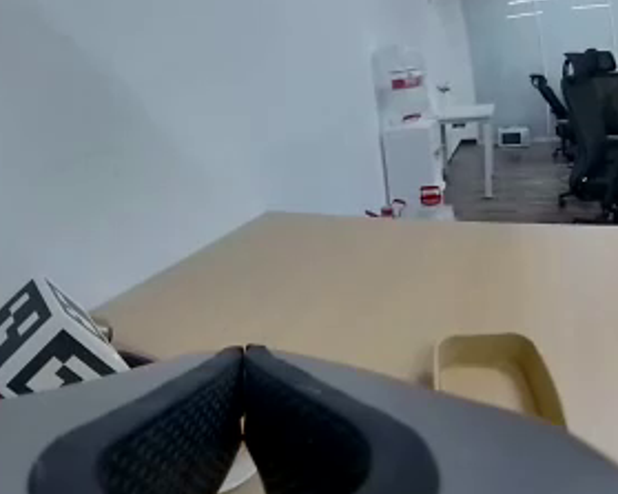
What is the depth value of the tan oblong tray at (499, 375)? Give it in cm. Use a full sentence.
Measured from the camera, the tan oblong tray at (499, 375) is 36.2 centimetres away.
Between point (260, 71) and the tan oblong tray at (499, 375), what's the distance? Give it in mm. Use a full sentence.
Point (260, 71) and the tan oblong tray at (499, 375) sit about 957 millimetres from each other.
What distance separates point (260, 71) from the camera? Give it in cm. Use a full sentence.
The camera is separated from point (260, 71) by 92.9 centimetres.
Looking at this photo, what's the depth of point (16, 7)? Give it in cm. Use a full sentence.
Point (16, 7) is at a depth of 34.8 centimetres.
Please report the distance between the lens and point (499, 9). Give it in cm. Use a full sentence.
Relative to the camera, point (499, 9) sits at a depth of 335.0 centimetres.
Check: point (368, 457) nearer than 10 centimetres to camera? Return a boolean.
True
